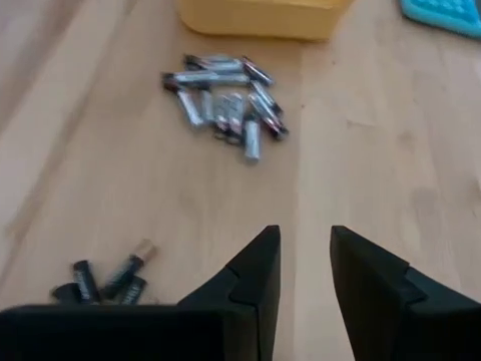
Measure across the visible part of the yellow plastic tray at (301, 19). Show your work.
Actual span ≈ 15.9 cm
Edge pixels: (182, 20), (337, 20)
Span in the image = 337 - 182 = 155 px
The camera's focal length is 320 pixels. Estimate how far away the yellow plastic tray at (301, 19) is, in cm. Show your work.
Depth = focal length * actual span / span in the image = 320 * 15.9 / 155 = 32.8 cm
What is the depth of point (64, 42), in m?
0.303
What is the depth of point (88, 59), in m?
0.299
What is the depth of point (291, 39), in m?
0.373
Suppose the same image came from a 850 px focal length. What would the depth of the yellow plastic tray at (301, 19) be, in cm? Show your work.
Depth = focal length * actual span / span in the image = 850 * 15.9 / 155 = 87.2 cm
